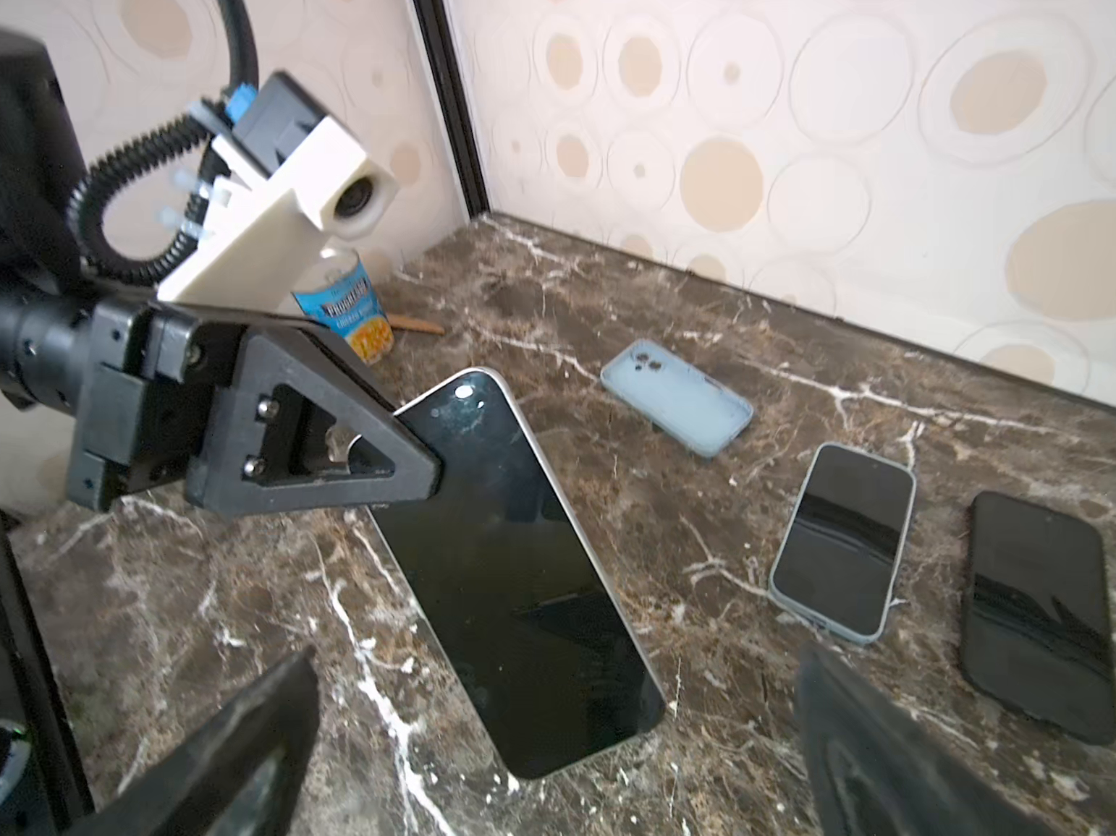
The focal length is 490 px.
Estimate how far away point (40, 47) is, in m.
0.168
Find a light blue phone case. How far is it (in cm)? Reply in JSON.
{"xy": [678, 408], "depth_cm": 48.5}
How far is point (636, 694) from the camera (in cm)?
17.8
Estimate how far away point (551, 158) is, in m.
0.720
